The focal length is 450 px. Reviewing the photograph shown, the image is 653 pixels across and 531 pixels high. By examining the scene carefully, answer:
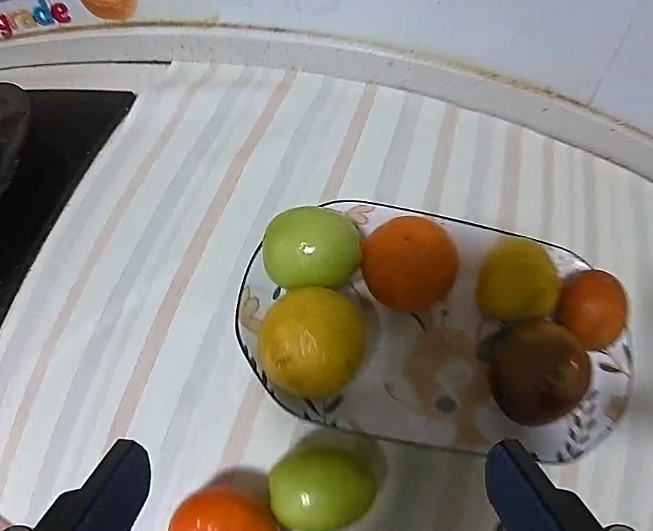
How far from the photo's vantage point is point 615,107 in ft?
1.13

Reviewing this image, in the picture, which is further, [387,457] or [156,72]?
[156,72]

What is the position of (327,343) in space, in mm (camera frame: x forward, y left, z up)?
(233, -1, -41)

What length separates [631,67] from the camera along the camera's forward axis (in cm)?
30.2

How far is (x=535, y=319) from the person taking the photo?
26.2cm

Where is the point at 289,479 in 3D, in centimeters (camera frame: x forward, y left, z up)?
(21.2, 1.9, -11.0)

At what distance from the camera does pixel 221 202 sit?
35.3 centimetres

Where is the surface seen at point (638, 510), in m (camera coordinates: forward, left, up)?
(0.237, -0.236, -0.172)

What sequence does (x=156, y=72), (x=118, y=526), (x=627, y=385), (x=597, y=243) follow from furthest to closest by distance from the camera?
(x=156, y=72) → (x=597, y=243) → (x=627, y=385) → (x=118, y=526)

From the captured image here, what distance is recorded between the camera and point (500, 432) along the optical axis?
255mm

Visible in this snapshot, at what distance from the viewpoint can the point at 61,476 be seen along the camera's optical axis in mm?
250

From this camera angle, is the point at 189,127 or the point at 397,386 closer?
the point at 397,386

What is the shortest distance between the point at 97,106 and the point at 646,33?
0.52 meters

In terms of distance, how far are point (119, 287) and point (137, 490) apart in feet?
0.83

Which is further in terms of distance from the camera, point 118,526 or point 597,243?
point 597,243

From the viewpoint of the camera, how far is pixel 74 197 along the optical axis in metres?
0.36

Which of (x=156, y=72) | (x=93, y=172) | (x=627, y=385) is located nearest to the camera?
(x=627, y=385)

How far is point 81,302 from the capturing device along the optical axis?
31.2 cm

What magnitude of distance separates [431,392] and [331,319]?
91 millimetres

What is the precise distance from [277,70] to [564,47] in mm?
277

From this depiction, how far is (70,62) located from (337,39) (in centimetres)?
34.5

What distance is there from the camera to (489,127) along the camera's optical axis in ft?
1.30

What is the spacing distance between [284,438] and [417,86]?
0.33m
